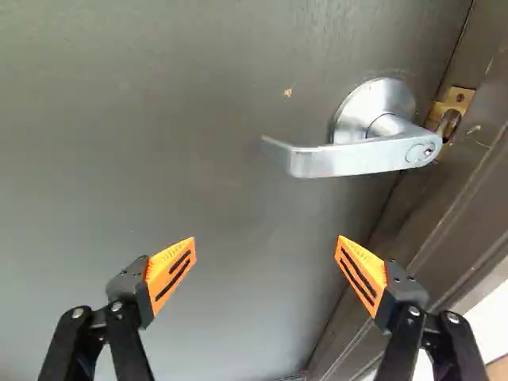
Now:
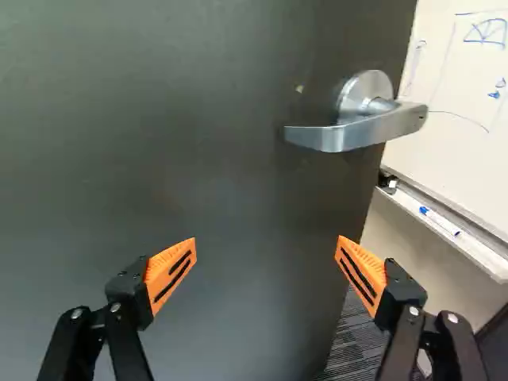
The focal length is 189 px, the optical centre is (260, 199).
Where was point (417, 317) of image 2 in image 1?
on the gripper
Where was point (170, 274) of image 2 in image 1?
on the gripper
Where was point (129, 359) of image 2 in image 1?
on the gripper
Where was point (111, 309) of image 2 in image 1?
on the gripper
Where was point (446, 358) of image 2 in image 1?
on the gripper
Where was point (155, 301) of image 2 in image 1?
on the gripper
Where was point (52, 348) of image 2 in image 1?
on the gripper
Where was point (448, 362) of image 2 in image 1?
on the gripper
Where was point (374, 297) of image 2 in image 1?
on the gripper
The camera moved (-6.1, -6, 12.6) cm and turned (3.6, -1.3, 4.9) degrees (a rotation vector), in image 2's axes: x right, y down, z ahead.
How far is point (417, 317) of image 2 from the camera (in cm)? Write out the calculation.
Same point in image 1: it moves with the camera, so can't triangulate
Depth ~ 9.9 cm
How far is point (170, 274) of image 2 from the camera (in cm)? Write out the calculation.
Same point in image 1: it moves with the camera, so can't triangulate
Depth ~ 14.2 cm
